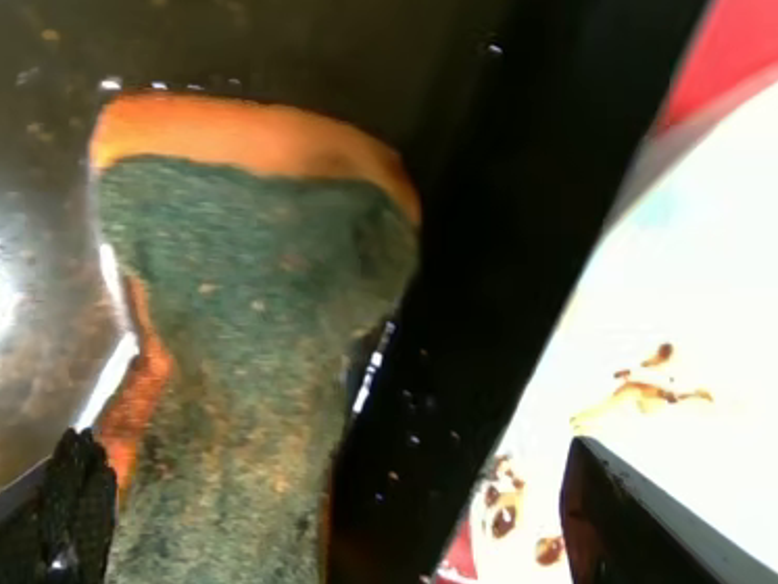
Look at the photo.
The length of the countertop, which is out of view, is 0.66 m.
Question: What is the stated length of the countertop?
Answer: 0.66 m

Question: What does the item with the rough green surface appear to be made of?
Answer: It appears to be made of sponge foam with an abrasive scouring layer.

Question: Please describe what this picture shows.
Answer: The picture shows a worn orange-and-green sponge on a wet, dark, shiny surface, beside a white item with brown stains and something red, with dark gripper tips at the lower edge.

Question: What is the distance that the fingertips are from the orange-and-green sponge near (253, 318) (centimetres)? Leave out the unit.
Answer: 2.5

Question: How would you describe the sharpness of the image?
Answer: Somewhat blurry and soft

